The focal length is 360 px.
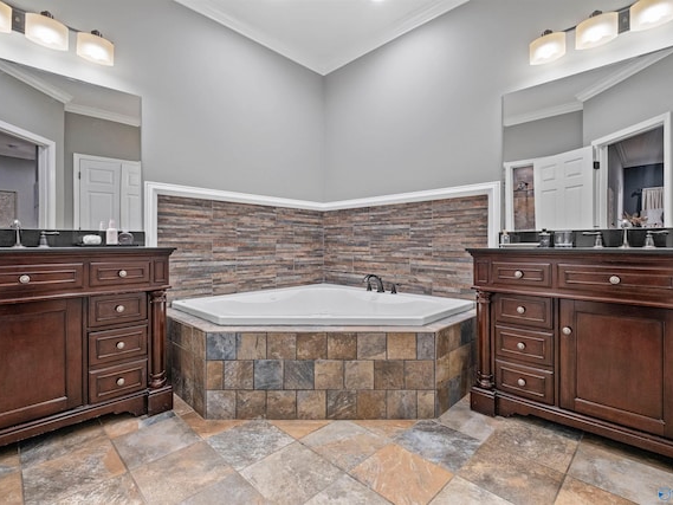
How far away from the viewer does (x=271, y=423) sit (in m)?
1.89

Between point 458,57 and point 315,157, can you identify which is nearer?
point 458,57

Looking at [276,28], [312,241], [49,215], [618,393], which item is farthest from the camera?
[312,241]

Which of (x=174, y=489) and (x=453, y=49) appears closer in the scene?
(x=174, y=489)

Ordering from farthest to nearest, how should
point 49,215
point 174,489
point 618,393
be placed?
point 49,215 → point 618,393 → point 174,489

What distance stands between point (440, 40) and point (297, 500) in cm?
315

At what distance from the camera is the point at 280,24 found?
9.76 ft

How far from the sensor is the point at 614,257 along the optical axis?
1625mm

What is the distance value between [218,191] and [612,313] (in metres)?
2.66

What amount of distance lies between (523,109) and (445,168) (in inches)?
25.3

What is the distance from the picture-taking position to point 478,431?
1.85m

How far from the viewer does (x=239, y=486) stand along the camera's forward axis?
55.3 inches

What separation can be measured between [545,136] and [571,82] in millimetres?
336

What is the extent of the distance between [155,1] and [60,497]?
117 inches

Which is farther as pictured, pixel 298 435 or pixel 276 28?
pixel 276 28

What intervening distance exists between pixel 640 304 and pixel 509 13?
6.79 ft

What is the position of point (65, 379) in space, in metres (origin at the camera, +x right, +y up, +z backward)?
(-1.33, -0.62, -1.73)

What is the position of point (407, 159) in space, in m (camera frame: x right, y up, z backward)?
(0.60, 0.80, -3.07)

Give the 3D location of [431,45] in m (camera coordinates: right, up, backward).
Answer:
(0.76, 1.66, -2.90)

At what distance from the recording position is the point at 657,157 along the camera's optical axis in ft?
6.41

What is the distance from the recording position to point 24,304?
5.32ft

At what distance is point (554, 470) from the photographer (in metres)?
1.54

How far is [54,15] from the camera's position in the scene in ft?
6.92
